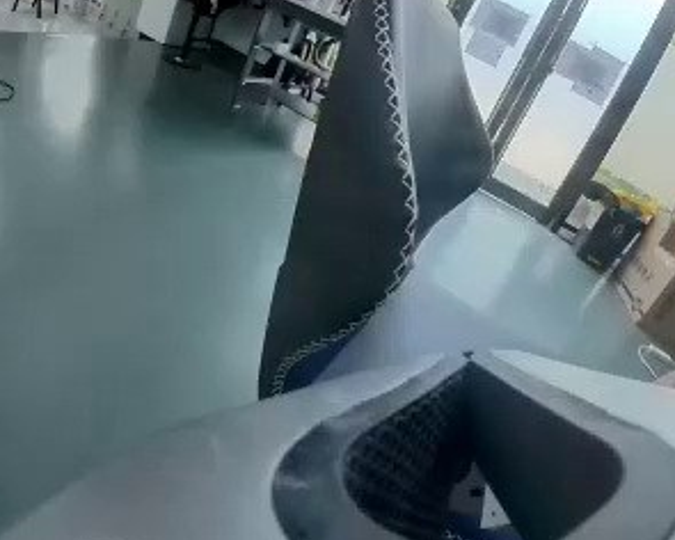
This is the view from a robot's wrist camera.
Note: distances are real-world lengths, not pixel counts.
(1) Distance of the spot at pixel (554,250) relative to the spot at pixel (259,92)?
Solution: 252.1 centimeters
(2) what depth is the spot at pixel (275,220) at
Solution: 147.8 centimeters
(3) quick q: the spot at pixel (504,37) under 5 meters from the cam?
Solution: yes
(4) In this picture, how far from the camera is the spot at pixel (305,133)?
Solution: 229.4 centimeters
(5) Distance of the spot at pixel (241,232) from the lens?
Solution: 137.1 centimeters
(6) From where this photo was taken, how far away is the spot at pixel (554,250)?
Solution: 228.8 centimeters
